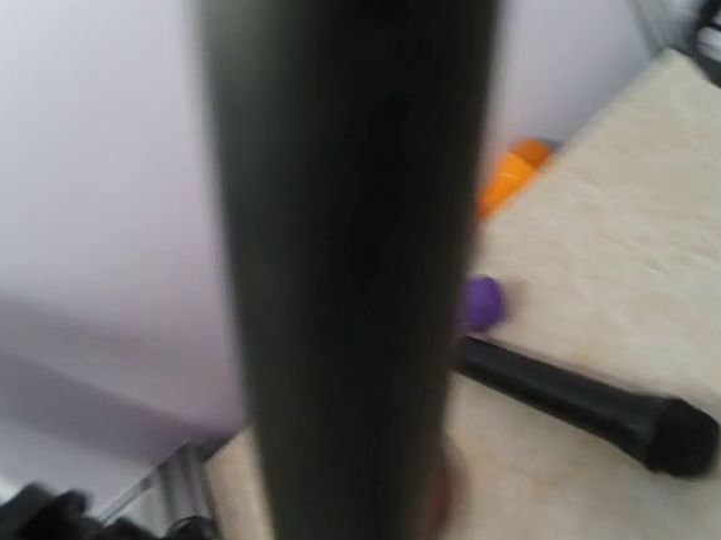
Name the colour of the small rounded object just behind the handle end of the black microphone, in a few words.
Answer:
Purple
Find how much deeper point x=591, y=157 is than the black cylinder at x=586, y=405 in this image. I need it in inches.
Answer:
roughly 9.0in
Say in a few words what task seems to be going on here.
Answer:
Handling objects on a table
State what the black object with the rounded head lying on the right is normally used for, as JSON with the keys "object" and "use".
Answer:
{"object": "microphone", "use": "picking up voice or sound"}
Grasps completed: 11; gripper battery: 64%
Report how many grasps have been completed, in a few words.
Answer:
11 grasps
